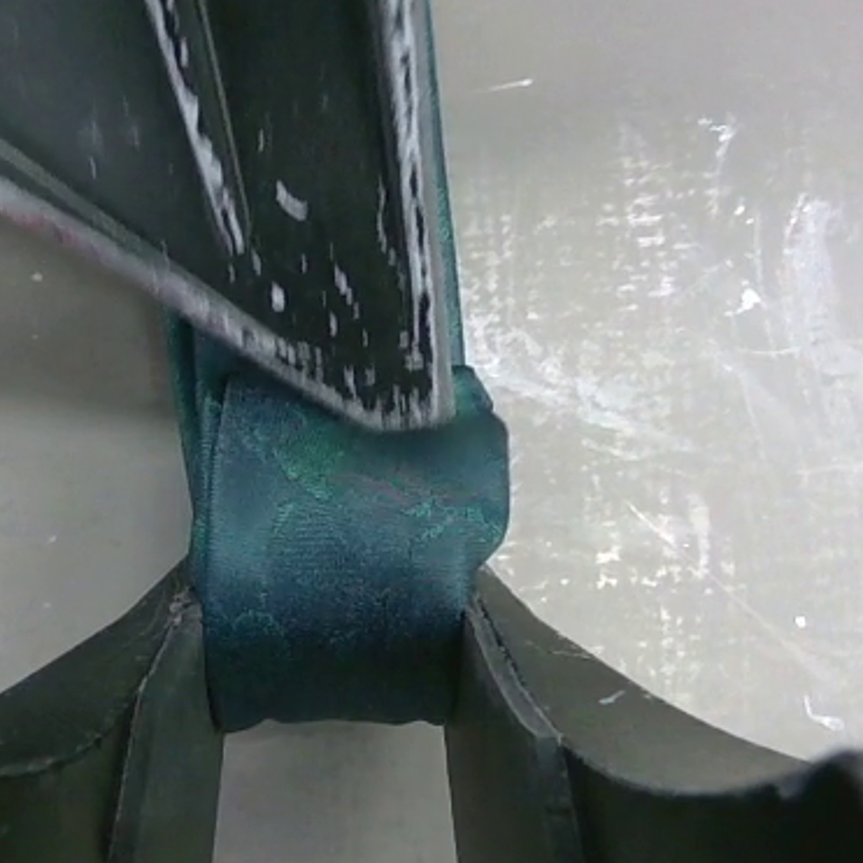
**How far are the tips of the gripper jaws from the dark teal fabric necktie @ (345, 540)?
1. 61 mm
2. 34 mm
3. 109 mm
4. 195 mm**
2.

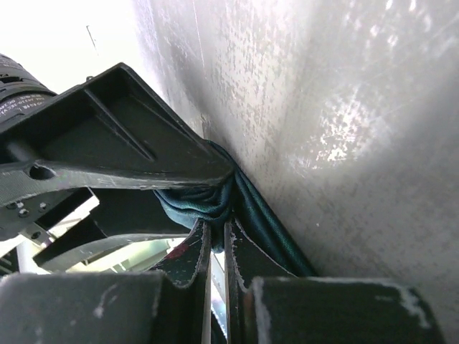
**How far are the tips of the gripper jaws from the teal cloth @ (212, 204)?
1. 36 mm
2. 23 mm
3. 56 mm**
2.

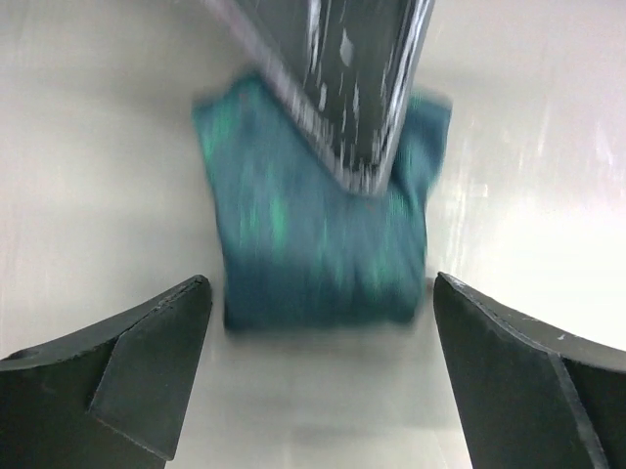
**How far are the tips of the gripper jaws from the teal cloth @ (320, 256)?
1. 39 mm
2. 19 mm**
1.

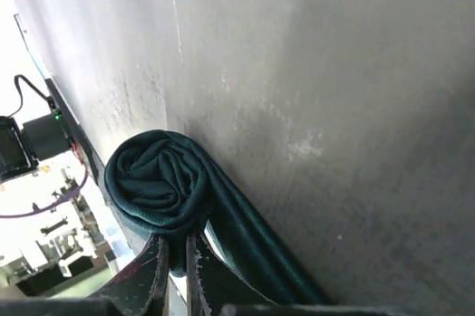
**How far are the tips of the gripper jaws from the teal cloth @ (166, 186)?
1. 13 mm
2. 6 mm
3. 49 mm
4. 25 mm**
4.

